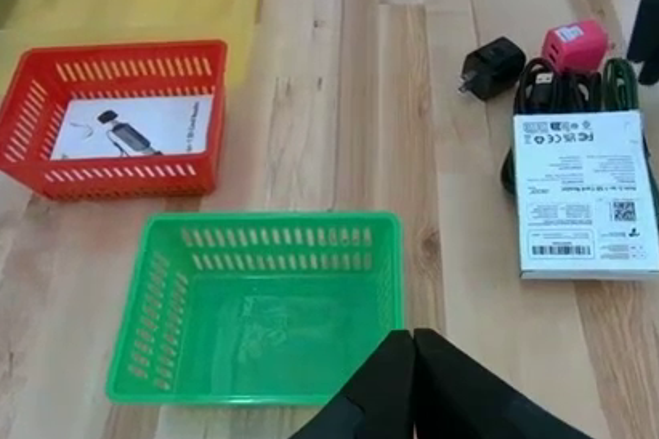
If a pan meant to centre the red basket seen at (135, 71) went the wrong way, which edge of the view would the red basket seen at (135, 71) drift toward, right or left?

left

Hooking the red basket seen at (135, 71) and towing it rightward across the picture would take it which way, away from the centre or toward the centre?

toward the centre

